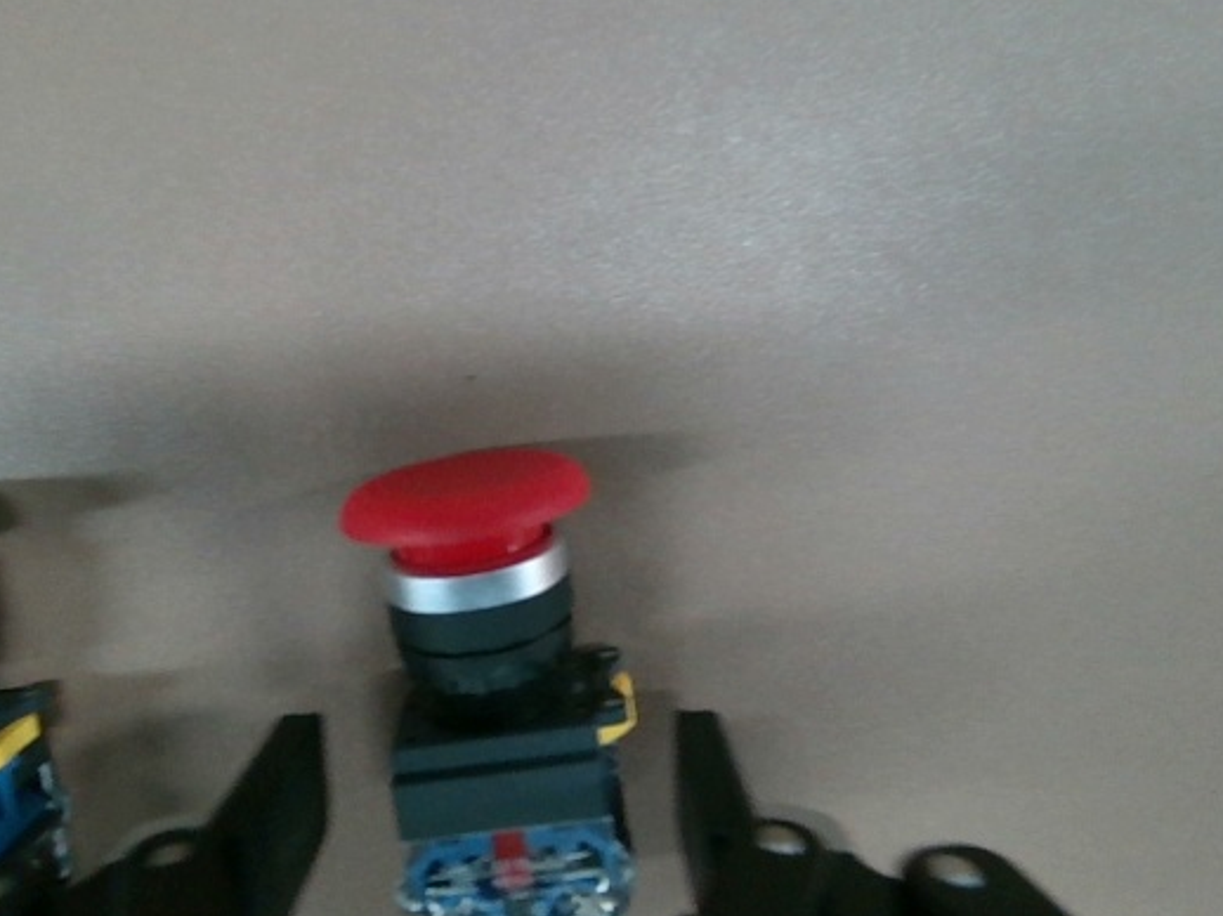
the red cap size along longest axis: 3.8 centimetres
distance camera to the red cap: 13.6 centimetres
